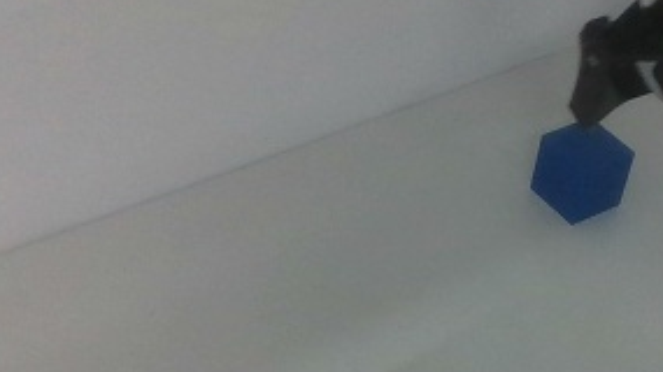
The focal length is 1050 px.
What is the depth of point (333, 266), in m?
0.747
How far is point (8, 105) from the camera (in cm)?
65.2
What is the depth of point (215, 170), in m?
0.796
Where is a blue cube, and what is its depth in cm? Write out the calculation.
Location: (582, 163)
Endpoints: (537, 161), (625, 186)
Apparent size = √((625 - 537)² + (186 - 161)²) = 91 px
True size ≈ 6.7 cm
Depth = focal length · true size / apparent size = 1050 · 6.7 / 91 = 77.3 cm
